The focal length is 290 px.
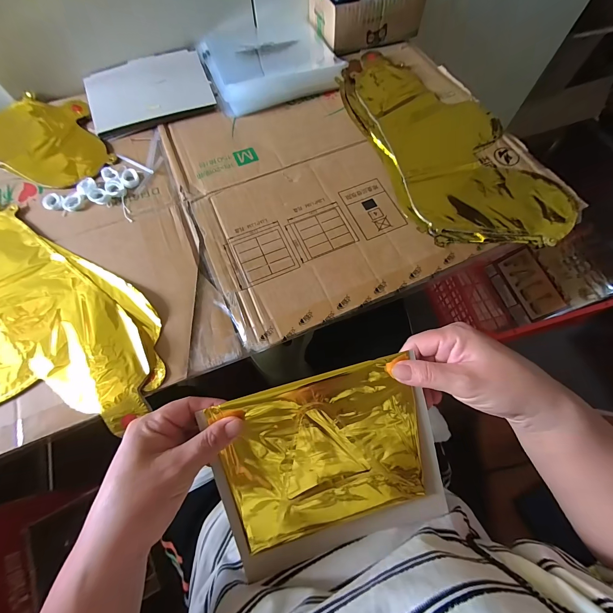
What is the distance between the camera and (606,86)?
1.186 m

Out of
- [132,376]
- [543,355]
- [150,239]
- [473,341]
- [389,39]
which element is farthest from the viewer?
[543,355]

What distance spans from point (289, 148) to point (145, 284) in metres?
0.301

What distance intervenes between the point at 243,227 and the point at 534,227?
16.07 inches

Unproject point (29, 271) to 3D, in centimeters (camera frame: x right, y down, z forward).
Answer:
(-36.1, -4.5, 37.9)

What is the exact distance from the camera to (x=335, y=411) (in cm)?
24.6

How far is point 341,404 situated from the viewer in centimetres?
24.7

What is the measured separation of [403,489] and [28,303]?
47.6 cm

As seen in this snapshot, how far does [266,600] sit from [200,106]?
664 mm

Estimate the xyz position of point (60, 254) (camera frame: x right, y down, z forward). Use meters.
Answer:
(-0.329, -0.069, 0.389)

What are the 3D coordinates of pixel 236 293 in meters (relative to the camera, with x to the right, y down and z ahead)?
(-0.089, -0.017, 0.370)

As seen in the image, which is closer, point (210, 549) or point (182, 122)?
point (210, 549)

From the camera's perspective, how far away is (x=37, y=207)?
42.7 cm

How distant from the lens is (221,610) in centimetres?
24.6

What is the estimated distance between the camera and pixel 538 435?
24.0 centimetres

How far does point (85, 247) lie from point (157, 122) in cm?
26.1

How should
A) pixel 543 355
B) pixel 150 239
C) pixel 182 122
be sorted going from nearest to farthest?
pixel 150 239, pixel 182 122, pixel 543 355

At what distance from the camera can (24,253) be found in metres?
0.386

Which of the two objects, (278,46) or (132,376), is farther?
(278,46)

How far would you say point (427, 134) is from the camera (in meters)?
0.466

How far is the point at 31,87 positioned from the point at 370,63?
0.616 metres

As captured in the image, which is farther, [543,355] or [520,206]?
[543,355]

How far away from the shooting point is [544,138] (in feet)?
5.477
